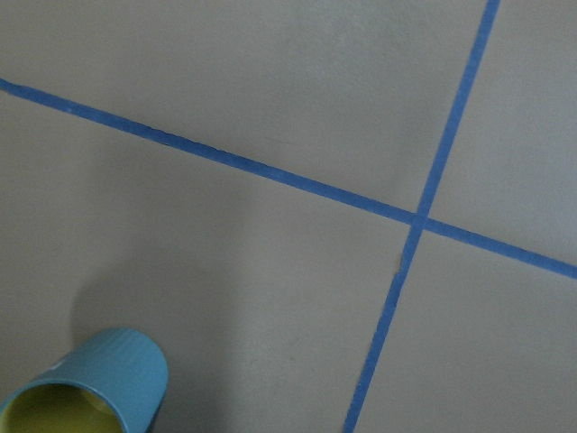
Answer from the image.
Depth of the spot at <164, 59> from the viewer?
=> 12.7 inches
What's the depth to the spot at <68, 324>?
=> 13.2 inches
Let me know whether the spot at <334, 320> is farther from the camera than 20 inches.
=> no
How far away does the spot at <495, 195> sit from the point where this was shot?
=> 13.2 inches
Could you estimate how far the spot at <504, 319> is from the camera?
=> 13.5 inches
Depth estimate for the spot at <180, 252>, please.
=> 13.1 inches
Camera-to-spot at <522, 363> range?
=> 13.7 inches
